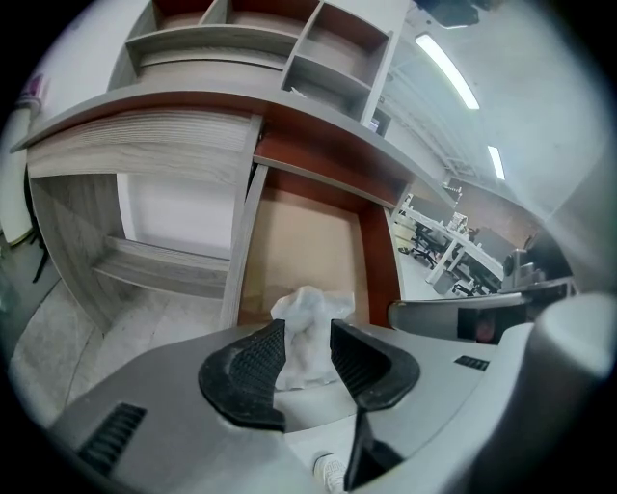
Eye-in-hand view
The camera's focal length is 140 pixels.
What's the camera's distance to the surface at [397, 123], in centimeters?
245.5 cm from the camera.
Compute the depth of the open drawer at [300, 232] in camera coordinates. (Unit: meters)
I'd say 0.193 m.
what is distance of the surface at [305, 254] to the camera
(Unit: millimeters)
The depth is 184 mm.
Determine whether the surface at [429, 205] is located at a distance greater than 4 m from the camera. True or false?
false
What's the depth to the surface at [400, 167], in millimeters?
Roughly 130 mm from the viewpoint.
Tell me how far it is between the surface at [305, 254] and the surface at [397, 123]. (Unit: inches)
Estimated: 166.1 in.
